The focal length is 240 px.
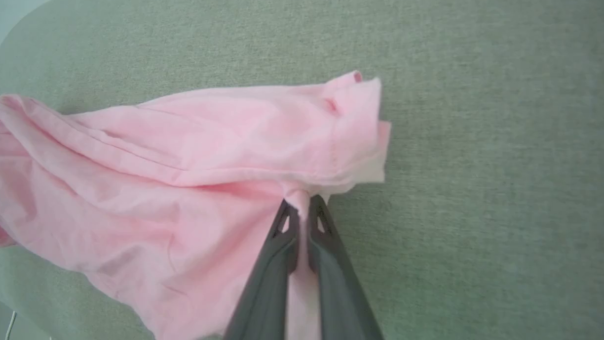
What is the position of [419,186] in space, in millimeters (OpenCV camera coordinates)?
(58, 8, 118)

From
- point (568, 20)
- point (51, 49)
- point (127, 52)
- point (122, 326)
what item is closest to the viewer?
point (568, 20)

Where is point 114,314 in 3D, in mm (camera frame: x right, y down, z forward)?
(-140, 107, 169)

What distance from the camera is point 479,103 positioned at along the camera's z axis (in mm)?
119

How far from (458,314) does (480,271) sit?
0.071 ft

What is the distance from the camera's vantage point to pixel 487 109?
11.7cm

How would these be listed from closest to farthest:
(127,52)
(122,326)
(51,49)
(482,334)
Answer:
(482,334) → (122,326) → (127,52) → (51,49)

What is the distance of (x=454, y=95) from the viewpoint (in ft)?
0.41

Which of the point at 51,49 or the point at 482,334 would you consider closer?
the point at 482,334

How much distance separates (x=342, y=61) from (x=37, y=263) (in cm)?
31.9

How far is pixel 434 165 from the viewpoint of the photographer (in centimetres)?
11.8

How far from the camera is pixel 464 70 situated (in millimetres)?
125

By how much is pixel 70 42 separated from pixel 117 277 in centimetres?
30.4

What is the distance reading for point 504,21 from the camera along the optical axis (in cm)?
12.6

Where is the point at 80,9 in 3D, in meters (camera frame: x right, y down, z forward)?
(-0.298, -0.216, 0.326)

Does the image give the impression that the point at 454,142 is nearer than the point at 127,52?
Yes

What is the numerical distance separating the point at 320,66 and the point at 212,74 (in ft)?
0.26

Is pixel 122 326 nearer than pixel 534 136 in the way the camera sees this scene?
No

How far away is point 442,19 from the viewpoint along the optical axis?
0.14 m

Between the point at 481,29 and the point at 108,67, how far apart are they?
0.30m

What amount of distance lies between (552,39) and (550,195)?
0.261 ft

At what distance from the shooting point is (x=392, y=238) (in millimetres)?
116

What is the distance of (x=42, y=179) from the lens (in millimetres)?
189
